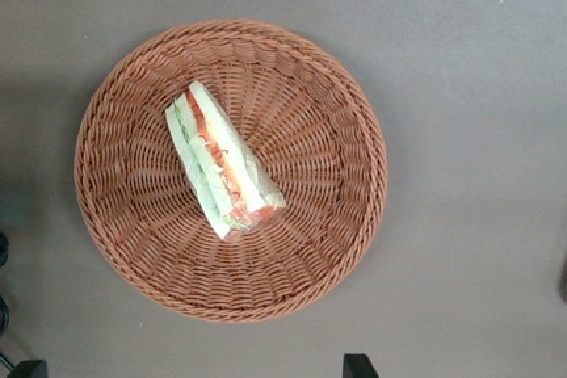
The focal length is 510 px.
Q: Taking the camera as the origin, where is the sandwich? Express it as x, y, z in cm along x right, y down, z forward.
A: (-3.4, -1.8, 42.7)
